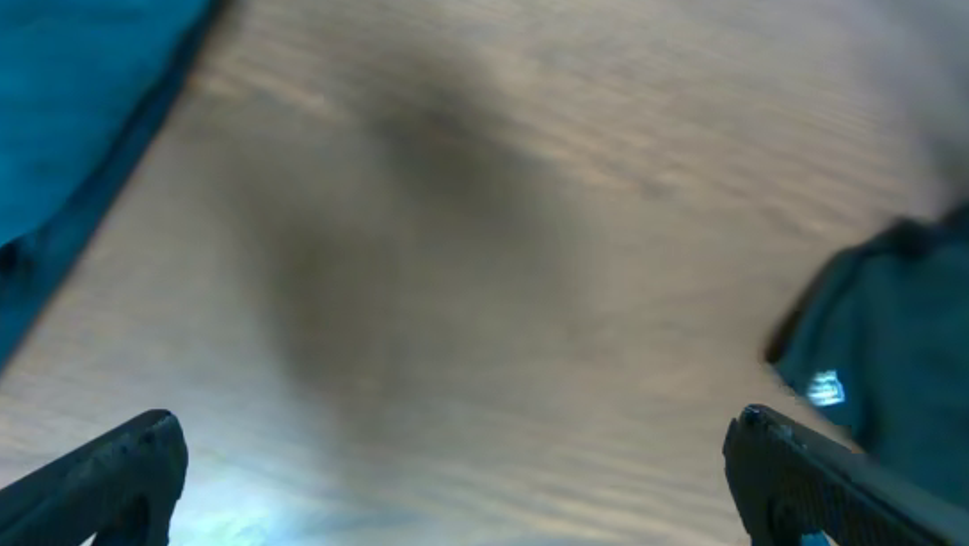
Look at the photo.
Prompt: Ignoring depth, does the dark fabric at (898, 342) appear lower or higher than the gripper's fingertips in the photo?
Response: Higher.

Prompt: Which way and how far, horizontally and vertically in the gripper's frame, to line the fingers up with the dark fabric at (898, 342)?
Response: Right by 10.3 in and down by 5.3 in.

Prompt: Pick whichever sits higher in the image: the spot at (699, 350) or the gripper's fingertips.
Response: The spot at (699, 350).

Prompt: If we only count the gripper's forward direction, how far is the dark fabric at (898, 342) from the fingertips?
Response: 8.1 in.

